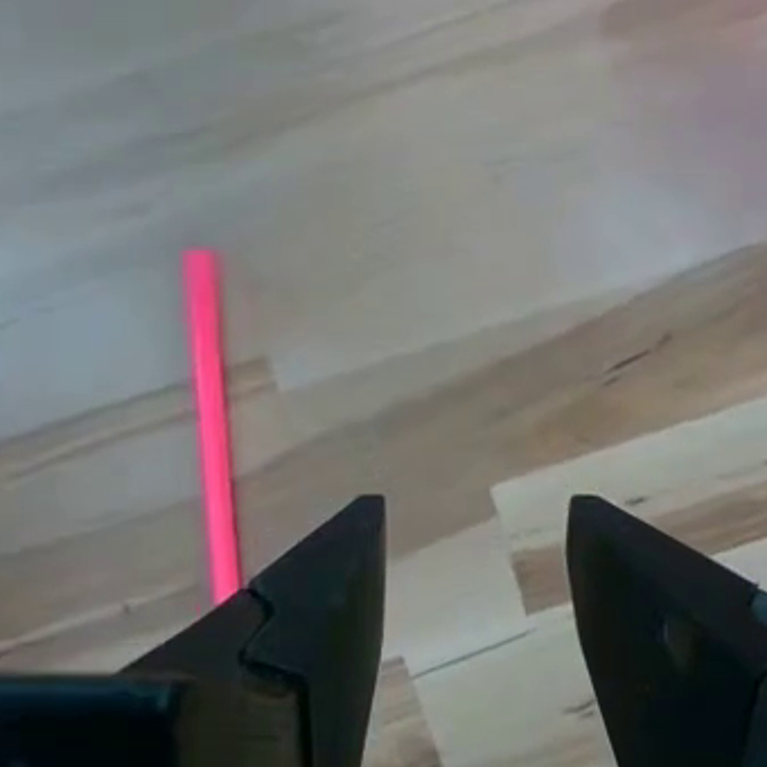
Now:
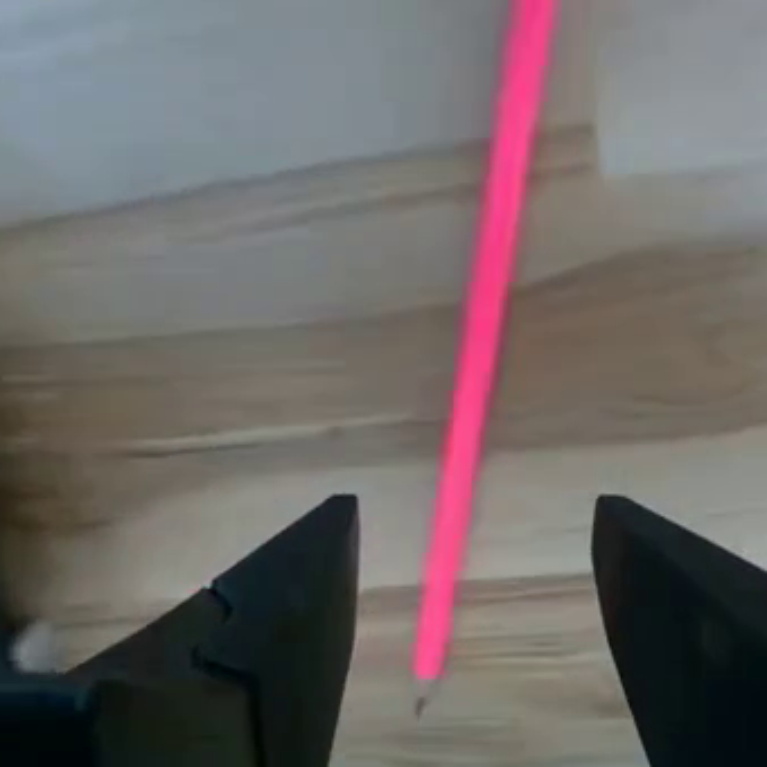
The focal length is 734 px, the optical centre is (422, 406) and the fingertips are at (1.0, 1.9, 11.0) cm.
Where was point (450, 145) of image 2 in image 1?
[164, 387]
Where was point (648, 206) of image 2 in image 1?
[317, 403]
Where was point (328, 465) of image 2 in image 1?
[127, 636]
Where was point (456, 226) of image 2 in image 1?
[183, 442]
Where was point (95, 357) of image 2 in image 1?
out of view
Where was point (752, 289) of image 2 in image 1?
[403, 447]
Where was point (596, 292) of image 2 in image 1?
[296, 468]
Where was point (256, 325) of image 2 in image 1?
[45, 542]
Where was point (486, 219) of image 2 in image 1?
[202, 430]
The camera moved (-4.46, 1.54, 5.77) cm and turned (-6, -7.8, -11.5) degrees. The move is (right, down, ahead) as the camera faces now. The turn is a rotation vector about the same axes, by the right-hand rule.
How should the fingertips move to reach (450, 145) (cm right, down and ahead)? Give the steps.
Same point in image 1: (164, 387)
Lens distortion: small
Without the rotation = (164, 387) rotated by (6, 7.8, 11.5) degrees = (285, 272)
Parallax in x = 285 - 450 = -165 px
Pixels from centre = 285 - 422 = -137 px
Depth = (focal length * move right - pixels from centre * move ahead) / parallax = (734 * (-4.46) - (-137) * 5.77) / (-165) = (-3273.64 - (-790.49)) / (-165) = -2483.15 / (-165) = 15.0 cm
Right of the camera = (x - centre x) * depth / focal length = (450 - 422) * 15.0 / 734 = 0.6 cm
Down from the camera = (y - centre y) * depth / focal length = (145 - 406) * 15.0 / 734 = -5.3 cm
From the fingertips = (right, down, depth) - fingertips = (0.6, -5.3, 15.0) - (1.0, 1.9, 11.0) = (-0.4, -7.2, 4.0) cm
If I closed now, would that point be between the fingertips? no
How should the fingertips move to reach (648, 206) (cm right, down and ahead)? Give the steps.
Same point in image 1: (317, 403)
Lens distortion: small
Without the rotation = (317, 403) rotated by (6, 7.8, 11.5) degrees = (427, 316)
Parallax in x = 427 - 648 = -221 px
Pixels from centre = 427 - 422 = 5 px
Depth = (focal length * move right - pixels from centre * move ahead) / parallax = (734 * (-4.46) - 5 * 5.77) / (-221) = (-3273.64 - 28.85) / (-221) = -3302.49 / (-221) = 14.9 cm
Right of the camera = (x - centre x) * depth / focal length = (648 - 422) * 14.9 / 734 = 4.6 cm
Down from the camera = (y - centre y) * depth / focal length = (206 - 406) * 14.9 / 734 = -4.1 cm
From the fingertips = (right, down, depth) - fingertips = (4.6, -4.1, 14.9) - (1.0, 1.9, 11.0) = (3.6, -6.0, 3.9) cm
If I closed now, would that point be between the fingertips? no
